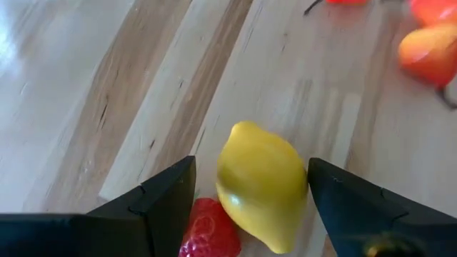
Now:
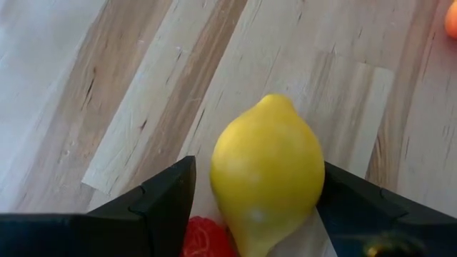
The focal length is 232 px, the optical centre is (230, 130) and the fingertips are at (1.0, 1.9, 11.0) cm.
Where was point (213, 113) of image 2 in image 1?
[211, 132]
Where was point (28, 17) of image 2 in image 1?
[47, 51]
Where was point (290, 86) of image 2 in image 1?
[276, 108]
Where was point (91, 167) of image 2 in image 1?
[106, 182]
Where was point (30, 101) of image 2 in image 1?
[49, 125]
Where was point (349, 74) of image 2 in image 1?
[325, 97]
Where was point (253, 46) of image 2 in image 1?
[245, 74]
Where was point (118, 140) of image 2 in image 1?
[130, 158]
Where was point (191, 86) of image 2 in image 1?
[192, 109]
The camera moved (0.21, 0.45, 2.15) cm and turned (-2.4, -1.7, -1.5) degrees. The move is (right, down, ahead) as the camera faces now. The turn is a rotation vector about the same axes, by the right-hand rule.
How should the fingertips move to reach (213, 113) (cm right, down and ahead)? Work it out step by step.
Same point in image 1: (211, 132)
Lens distortion: small
Corrected for the turn = (211, 132) rotated by (2.4, 1.7, 1.5) degrees = (218, 122)
Parallax in y = 122 - 113 = 9 px, too small to triangulate
Depth: about 12.1 cm
Right of the camera = (x - centre x) * depth / focal length = (213 - 230) * 12.1 / 232 = -0.9 cm
Down from the camera = (y - centre y) * depth / focal length = (113 - 130) * 12.1 / 232 = -0.9 cm
From the fingertips = (right, down, depth) - fingertips = (-0.9, -0.9, 12.1) - (1.0, 1.9, 11.0) = (-1.9, -2.8, 1.1) cm
Between the fingers? no
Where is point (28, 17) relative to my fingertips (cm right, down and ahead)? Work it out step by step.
Same point in image 1: (47, 51)
Lens distortion: small
Corrected for the turn = (47, 51) rotated by (2.4, 1.7, 1.5) degrees = (57, 37)
Parallax in x = 57 - 28 = 29 px
Pixels from centre = 57 - 230 = -173 px
Depth = (focal length * move right - pixels from centre * move ahead) / parallax = (232 * 0.21 - (-173) * 2.15) / 29 = (48.72 - (-371.95)) / 29 = 420.67 / 29 = 14.5 cm
Right of the camera: about -12.7 cm
Down from the camera: about -7.2 cm
From the fingertips = (right, down, depth) - fingertips = (-12.7, -7.2, 14.5) - (1.0, 1.9, 11.0) = (-13.7, -9.1, 3.5) cm
Between the fingers? no
